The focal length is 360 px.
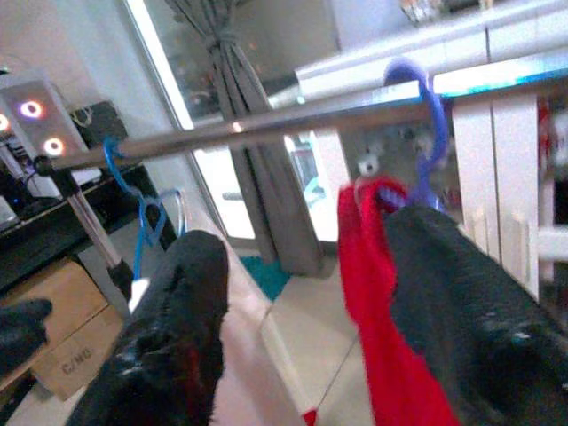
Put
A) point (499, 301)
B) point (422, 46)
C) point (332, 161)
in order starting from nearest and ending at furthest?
point (499, 301)
point (422, 46)
point (332, 161)

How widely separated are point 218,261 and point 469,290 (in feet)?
0.183

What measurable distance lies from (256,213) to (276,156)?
0.283 meters

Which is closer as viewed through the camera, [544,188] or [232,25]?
[544,188]

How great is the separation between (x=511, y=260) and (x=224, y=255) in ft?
2.630

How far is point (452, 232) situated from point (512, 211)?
0.732 meters

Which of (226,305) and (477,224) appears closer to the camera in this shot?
(226,305)

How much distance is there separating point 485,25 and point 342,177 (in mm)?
420

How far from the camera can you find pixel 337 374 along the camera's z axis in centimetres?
112.5

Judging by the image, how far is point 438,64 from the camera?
24.94 inches

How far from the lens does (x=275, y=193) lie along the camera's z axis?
4.379ft

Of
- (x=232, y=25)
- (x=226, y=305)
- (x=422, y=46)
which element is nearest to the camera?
(x=226, y=305)

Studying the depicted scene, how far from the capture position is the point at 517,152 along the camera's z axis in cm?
63.8

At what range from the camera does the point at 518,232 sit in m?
0.698

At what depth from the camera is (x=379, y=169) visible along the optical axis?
2.940 feet

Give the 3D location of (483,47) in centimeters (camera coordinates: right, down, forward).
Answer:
(32.4, -26.2, 58.3)

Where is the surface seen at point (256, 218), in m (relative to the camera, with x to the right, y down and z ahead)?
(-0.114, 0.043, 1.469)

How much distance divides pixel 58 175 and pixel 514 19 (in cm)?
73.3

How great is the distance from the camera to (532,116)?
0.602 metres

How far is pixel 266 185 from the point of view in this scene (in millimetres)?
1335

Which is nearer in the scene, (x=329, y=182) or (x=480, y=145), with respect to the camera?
(x=480, y=145)

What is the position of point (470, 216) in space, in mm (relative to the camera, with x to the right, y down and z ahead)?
(386, 18, 742)

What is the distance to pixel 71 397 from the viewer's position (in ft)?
4.696
